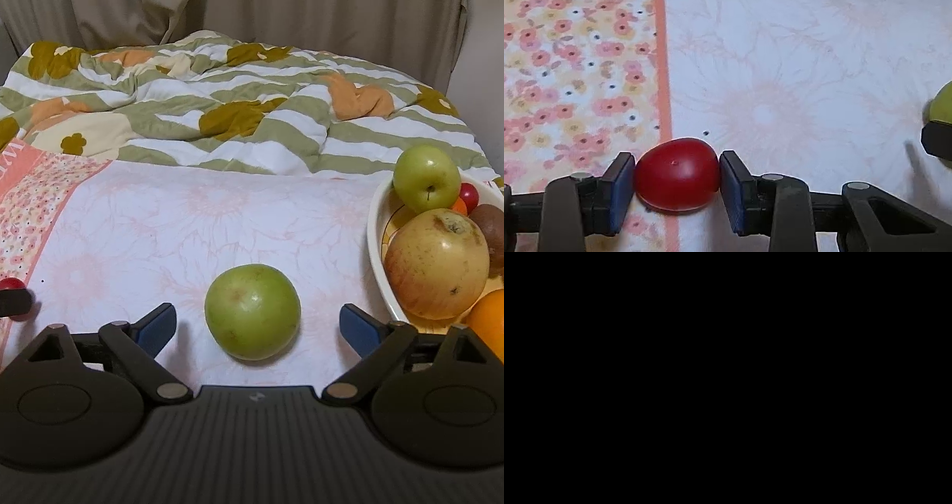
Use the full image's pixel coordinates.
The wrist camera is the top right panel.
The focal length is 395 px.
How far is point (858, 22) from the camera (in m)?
0.251
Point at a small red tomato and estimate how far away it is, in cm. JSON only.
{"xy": [677, 173], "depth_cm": 14.7}
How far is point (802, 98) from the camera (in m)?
0.208
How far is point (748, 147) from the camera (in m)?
0.186
